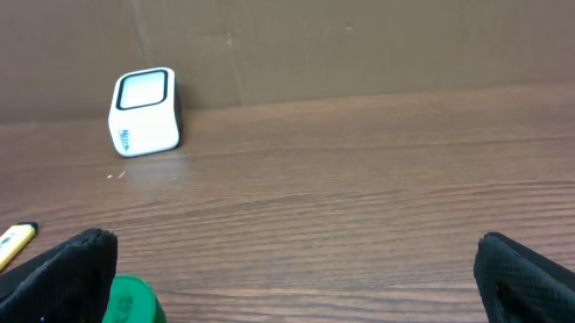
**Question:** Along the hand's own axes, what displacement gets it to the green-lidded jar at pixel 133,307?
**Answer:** 9.0 cm left, 11.2 cm down and 7.0 cm forward

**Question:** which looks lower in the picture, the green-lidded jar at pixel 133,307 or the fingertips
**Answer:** the green-lidded jar at pixel 133,307

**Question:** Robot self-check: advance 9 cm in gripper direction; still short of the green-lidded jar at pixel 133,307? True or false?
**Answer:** false

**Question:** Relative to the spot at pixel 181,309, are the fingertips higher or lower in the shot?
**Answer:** higher

